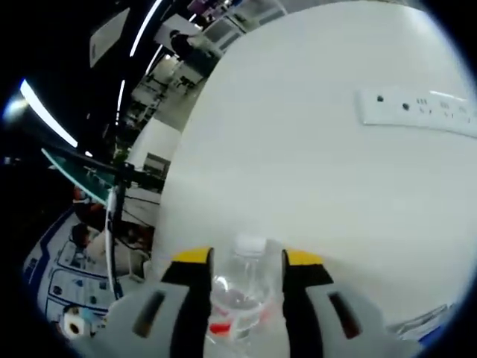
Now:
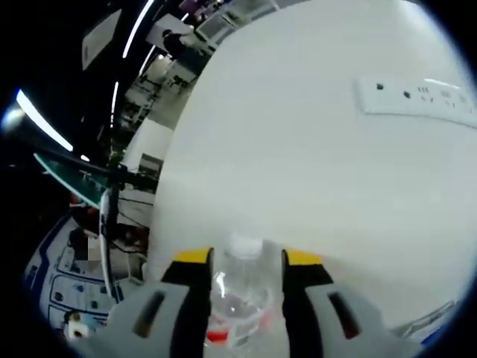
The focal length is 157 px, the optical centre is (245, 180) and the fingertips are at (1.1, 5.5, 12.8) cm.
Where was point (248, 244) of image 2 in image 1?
[253, 242]
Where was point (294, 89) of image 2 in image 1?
[300, 97]
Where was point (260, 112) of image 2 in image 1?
[267, 119]
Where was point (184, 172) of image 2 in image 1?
[191, 173]
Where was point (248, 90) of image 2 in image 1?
[256, 96]
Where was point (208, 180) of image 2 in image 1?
[215, 182]
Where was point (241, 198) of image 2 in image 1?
[247, 200]
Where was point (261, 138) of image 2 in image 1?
[268, 144]
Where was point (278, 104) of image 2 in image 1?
[284, 112]
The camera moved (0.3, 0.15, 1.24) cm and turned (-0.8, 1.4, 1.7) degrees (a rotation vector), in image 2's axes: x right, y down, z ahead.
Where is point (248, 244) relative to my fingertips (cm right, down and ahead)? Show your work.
In image 1: (253, 242)
Lens distortion: small
With the camera's turn undone = (253, 242) rotated by (0.8, -1.4, -1.7) degrees = (251, 239)
Shift in y = 239 - 244 = -5 px, too small to triangulate
Depth by eye ≈ 11.7 cm
Right of the camera ≈ 0.3 cm
Down from the camera ≈ 5.1 cm
Offset = (right, down, depth) - fingertips = (0.3, 5.1, 11.7) - (1.1, 5.5, 12.8) = (-0.8, -0.4, -1.1) cm
Is that point where the fingertips would close? yes
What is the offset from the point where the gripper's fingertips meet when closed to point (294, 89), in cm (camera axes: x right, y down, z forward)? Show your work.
In image 1: (300, 97)
Lens distortion: too large to triangulate
Depth by eye ≈ 17.2 cm
Right of the camera ≈ 6.5 cm
Down from the camera ≈ -12.0 cm
Offset = (right, down, depth) - fingertips = (6.5, -12.0, 17.2) - (1.1, 5.5, 12.8) = (5.4, -17.5, 4.4) cm
Is that point where the fingertips would close? no
